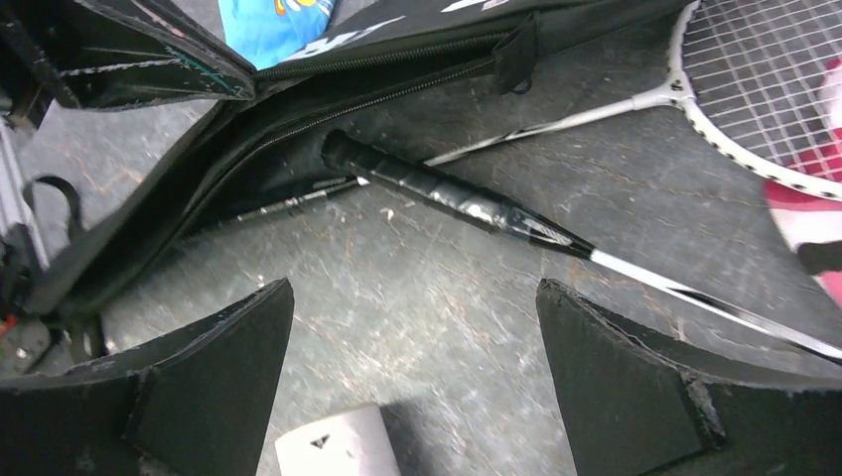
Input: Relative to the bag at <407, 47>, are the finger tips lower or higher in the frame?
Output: Lower.
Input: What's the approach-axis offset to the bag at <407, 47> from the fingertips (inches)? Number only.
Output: 4.3
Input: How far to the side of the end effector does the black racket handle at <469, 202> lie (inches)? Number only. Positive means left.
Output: -1.2
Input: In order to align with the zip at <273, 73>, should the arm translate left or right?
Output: left
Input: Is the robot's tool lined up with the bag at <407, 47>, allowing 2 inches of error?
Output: Yes.
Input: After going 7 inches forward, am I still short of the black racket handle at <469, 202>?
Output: No.
